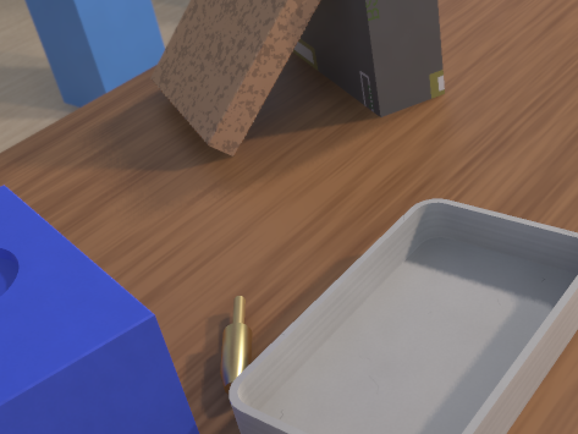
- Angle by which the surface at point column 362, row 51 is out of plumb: 0 deg
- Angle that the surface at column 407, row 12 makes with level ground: 90 deg
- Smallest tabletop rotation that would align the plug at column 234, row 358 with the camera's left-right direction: 89 deg
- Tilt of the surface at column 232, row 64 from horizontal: 46 deg
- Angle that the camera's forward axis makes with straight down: 57 deg
